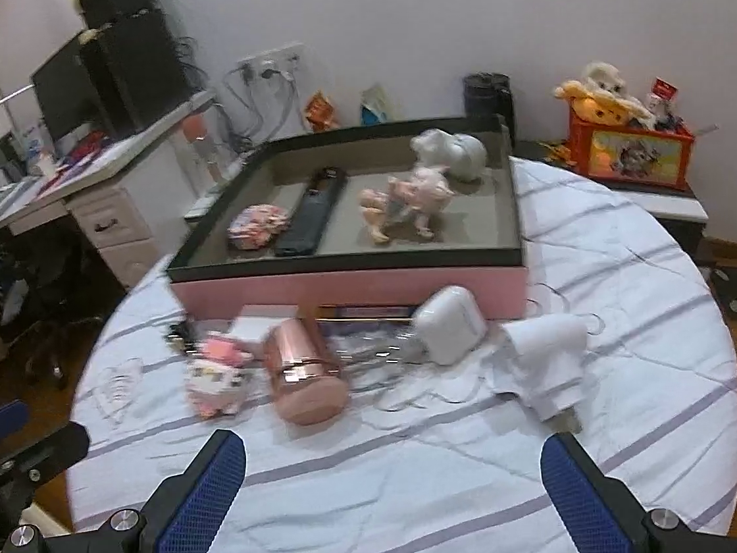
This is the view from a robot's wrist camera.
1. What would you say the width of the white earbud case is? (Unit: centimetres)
4.2
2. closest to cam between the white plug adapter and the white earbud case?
white plug adapter
